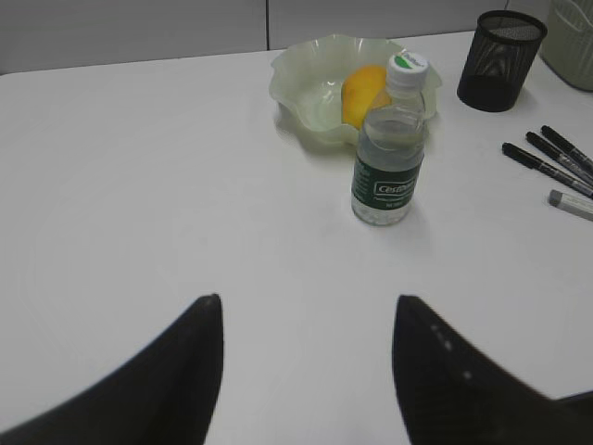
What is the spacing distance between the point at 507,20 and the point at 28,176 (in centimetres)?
60.3

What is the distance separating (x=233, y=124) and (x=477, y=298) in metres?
0.345

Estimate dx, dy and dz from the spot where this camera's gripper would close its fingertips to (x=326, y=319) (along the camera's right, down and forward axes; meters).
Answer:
(0.023, 0.061, 0.268)

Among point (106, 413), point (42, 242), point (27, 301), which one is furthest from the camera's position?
point (42, 242)

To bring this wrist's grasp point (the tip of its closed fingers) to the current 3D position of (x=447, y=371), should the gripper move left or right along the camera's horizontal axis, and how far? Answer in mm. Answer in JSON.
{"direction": "right", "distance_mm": 24}

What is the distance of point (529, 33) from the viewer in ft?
1.885

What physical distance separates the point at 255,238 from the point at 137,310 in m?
0.124

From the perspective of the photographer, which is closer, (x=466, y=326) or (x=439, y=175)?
(x=466, y=326)

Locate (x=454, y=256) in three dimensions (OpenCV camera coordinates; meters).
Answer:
(0.151, 0.048, 0.436)

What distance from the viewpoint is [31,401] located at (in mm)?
337

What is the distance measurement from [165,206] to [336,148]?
20.9 cm

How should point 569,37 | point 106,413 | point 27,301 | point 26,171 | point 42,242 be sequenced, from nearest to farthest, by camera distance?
point 106,413
point 27,301
point 42,242
point 26,171
point 569,37

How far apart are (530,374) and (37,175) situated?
514 millimetres

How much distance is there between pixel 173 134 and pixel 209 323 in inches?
19.10

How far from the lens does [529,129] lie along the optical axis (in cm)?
57.6

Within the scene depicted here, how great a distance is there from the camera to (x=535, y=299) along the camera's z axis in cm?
40.6

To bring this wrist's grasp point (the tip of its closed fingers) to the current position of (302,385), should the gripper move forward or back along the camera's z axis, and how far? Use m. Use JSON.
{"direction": "forward", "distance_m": 0.229}

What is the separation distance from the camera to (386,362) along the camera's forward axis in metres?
0.363

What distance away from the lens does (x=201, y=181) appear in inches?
19.71

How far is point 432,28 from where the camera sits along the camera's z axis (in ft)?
2.444

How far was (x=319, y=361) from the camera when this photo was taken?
1.187 feet

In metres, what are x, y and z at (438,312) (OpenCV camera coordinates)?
(0.122, 0.092, 0.394)

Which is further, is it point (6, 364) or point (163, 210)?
point (163, 210)

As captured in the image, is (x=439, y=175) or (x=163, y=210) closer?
(x=163, y=210)

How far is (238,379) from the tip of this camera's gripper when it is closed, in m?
0.255

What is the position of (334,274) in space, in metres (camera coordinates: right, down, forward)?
(0.035, 0.063, 0.419)

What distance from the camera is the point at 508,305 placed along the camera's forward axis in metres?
0.401
